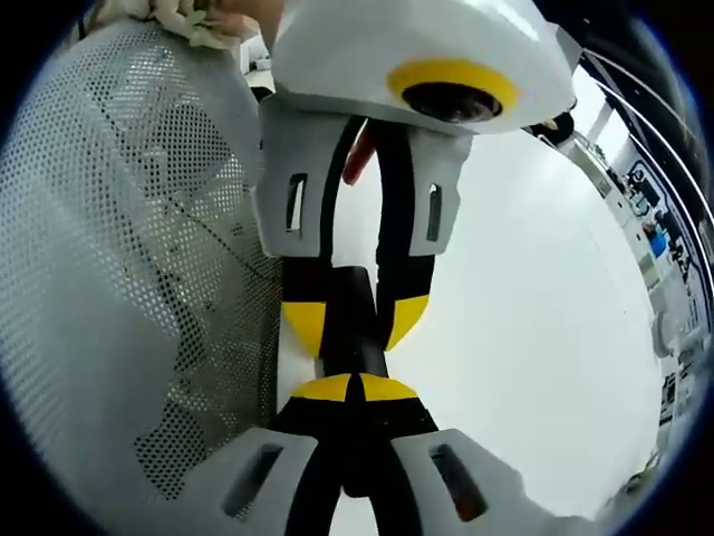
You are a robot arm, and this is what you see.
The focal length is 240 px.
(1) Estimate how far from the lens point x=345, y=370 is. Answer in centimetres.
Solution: It's about 12.8 centimetres away.
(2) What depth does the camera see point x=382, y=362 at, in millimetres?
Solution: Maybe 135 millimetres.
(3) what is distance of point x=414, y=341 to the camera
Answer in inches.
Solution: Looks like 6.2 inches.
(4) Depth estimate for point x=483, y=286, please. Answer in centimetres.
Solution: That's 19.1 centimetres.
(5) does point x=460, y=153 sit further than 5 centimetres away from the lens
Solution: Yep
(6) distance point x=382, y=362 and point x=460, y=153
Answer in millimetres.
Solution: The distance is about 123 millimetres.
